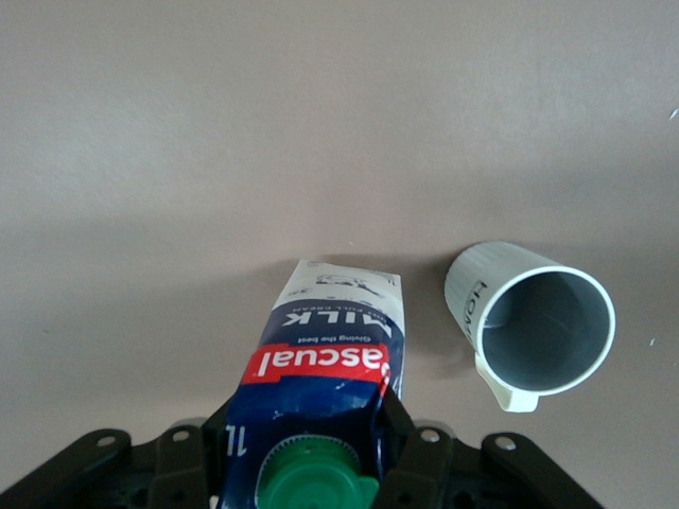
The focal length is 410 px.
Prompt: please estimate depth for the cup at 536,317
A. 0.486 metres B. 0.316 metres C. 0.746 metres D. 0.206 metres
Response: B

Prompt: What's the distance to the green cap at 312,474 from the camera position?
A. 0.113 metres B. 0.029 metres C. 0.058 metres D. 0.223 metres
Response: A

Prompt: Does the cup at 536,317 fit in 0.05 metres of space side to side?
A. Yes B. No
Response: B

